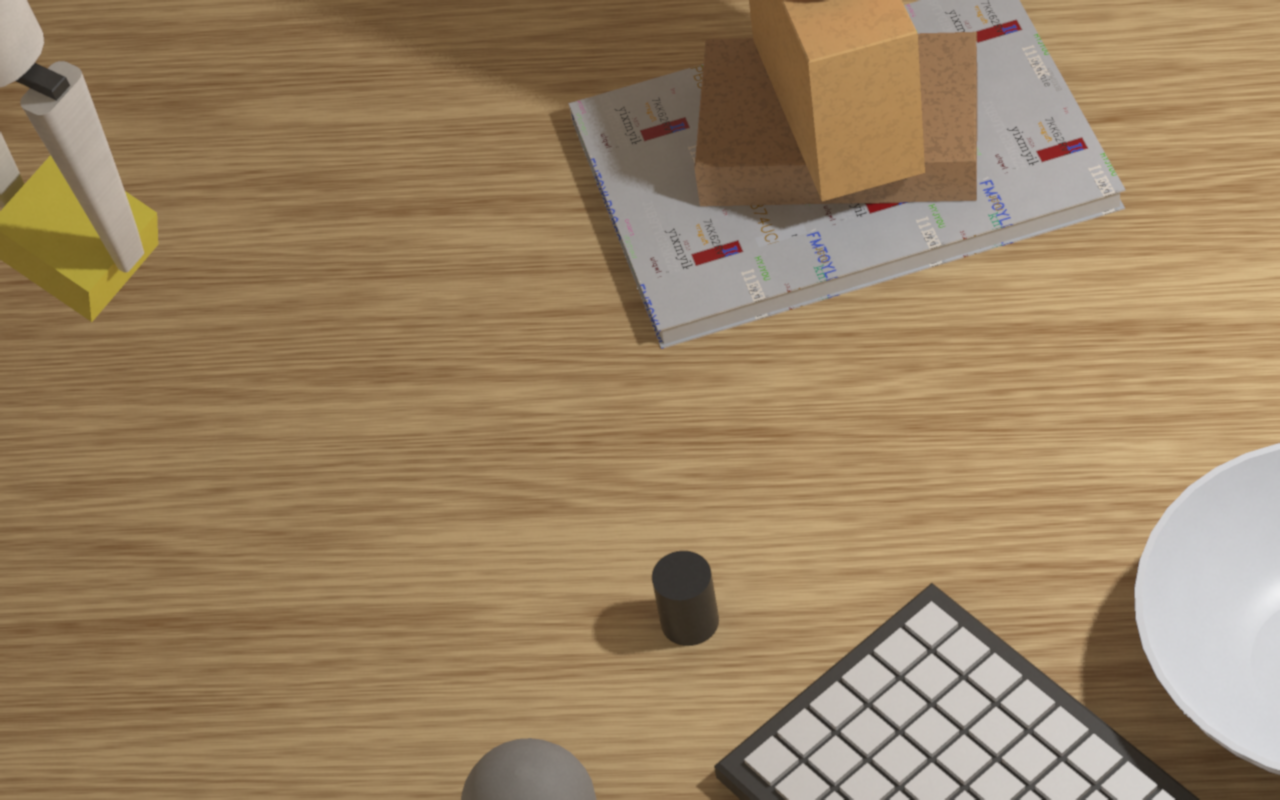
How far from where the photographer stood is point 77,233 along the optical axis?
1162mm

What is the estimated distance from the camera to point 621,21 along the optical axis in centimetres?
149.3

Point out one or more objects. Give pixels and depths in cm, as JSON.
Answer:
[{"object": "block", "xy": [66, 242], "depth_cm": 116.0}]

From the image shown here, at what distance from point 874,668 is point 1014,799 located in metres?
0.085

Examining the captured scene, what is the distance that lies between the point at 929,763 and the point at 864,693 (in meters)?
0.043

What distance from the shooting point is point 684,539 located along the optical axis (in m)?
1.281

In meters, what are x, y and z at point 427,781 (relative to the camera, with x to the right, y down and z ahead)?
(-0.092, 0.165, 1.218)

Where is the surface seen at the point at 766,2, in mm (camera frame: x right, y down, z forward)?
(60, -188, 1335)

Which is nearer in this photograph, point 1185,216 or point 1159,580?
point 1159,580

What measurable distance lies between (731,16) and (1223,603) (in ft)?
1.461

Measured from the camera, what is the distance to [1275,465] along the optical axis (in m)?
1.216

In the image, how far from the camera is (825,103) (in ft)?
4.226

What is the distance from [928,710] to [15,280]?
533 mm

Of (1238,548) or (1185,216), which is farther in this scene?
(1185,216)

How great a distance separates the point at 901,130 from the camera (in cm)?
131.5

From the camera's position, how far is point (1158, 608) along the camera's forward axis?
1188 millimetres

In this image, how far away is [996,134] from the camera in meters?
1.393

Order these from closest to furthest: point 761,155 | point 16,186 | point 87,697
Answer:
point 16,186
point 87,697
point 761,155
